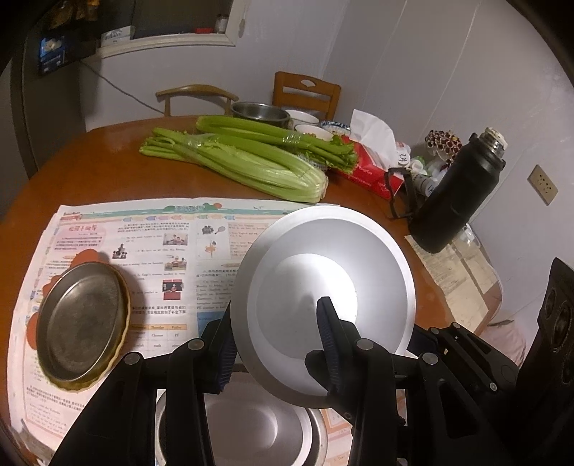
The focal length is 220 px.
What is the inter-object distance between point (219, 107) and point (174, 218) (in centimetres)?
117.3

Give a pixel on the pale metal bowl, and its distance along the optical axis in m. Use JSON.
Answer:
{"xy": [323, 272], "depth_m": 0.151}

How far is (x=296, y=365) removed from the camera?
12.1cm

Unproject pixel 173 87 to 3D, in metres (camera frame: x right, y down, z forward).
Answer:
(-0.628, -0.906, 0.911)

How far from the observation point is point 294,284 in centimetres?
14.5

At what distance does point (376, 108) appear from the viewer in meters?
0.883

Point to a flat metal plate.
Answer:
(83, 319)

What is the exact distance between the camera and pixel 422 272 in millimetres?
362

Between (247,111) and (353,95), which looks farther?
(353,95)

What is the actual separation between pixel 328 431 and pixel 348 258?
0.189m

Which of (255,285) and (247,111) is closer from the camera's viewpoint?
(255,285)

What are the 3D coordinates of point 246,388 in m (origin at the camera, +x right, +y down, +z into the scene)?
(-0.036, 0.141, 0.184)

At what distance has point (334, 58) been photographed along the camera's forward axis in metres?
1.008

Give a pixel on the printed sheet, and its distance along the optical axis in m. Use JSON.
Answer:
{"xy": [161, 251], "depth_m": 0.257}

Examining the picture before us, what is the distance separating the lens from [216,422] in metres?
0.153

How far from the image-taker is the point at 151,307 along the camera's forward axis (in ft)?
0.686

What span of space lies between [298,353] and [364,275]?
6.9cm

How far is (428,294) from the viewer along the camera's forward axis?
32.9 cm

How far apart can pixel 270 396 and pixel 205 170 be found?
1.271 ft

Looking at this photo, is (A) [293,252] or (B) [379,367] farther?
(A) [293,252]
